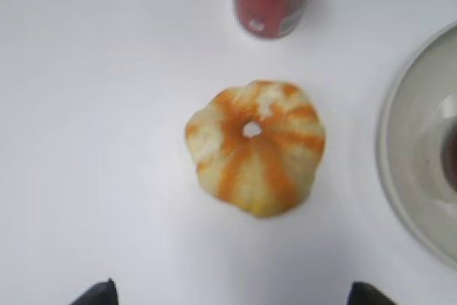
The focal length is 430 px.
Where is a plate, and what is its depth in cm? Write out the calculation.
Location: (408, 195)
Edge pixels: (441, 32), (441, 257)
Size in pixels = 257 - 32 = 225 px
Physical size: about 16.2 cm
Distance = focal length * physical size / size in pixels = 430 * 16.2 / 225 = 31.0 cm
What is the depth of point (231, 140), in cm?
30.6
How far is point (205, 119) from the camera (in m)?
0.318
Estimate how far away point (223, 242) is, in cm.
34.0
